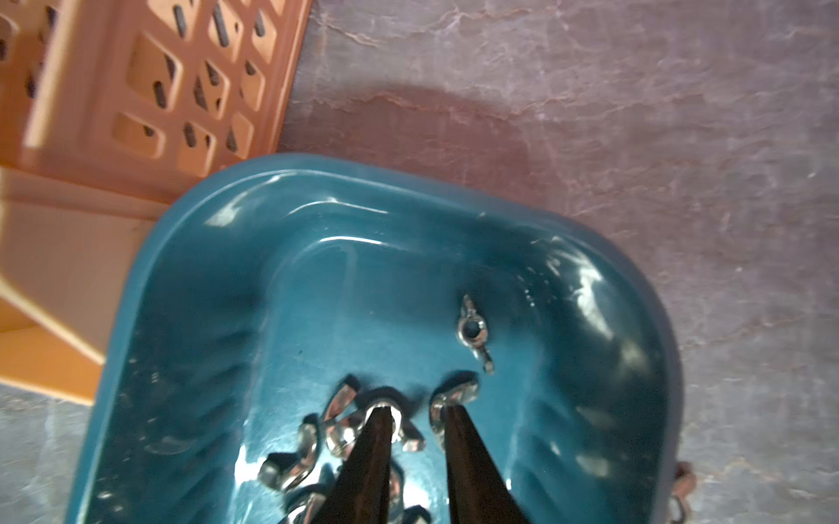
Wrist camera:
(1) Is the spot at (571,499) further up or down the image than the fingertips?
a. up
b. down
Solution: b
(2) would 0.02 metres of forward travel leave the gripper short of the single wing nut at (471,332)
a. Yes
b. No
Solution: a
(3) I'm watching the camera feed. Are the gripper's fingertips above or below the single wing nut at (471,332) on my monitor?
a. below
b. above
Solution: a
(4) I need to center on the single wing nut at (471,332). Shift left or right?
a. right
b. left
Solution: a
